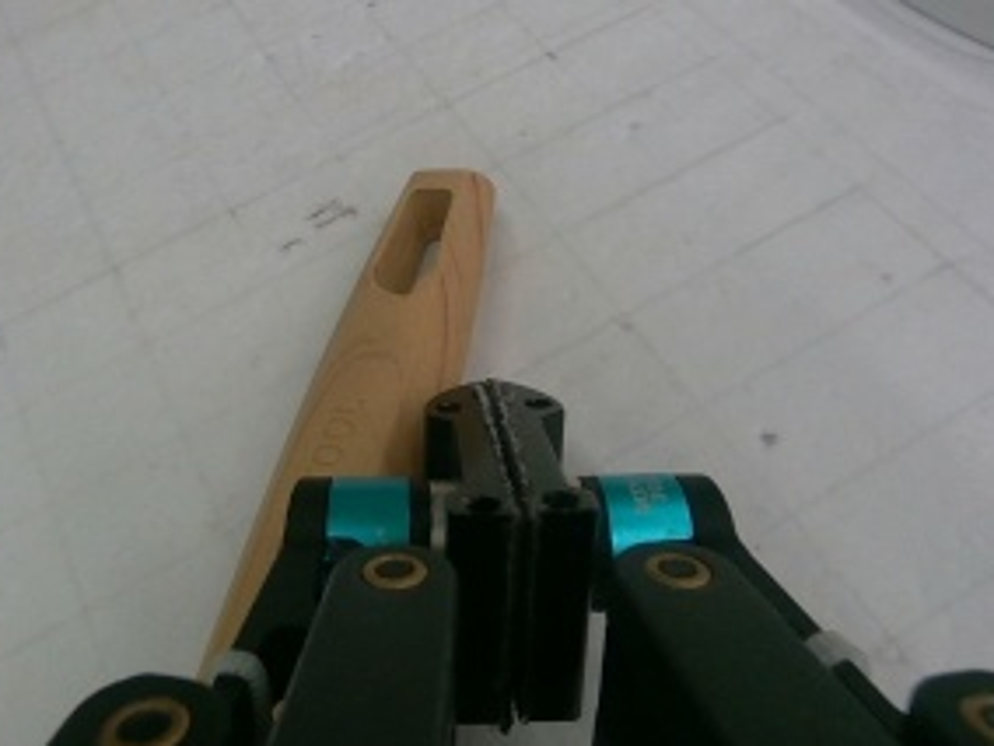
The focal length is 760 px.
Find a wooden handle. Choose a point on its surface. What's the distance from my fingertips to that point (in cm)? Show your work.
Where the fingertips would meet: pixel (469, 463), depth ≈ 11.2 cm
Wooden handle: pixel (390, 362), depth ≈ 9.5 cm
Ahead = object depth - fingertip depth = 9.5 - 11.2 = -1.7 cm
Right of the fingertips ≈ -1.1 cm
Down from the fingertips ≈ -1.4 cm
Total distance = √(ahead² + right² + down²) = √((-1.7)² + (-1.1)² + (-1.4)²) = 2.5 cm
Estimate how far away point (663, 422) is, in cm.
11.3
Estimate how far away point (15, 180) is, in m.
0.15
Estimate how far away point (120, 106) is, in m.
0.16
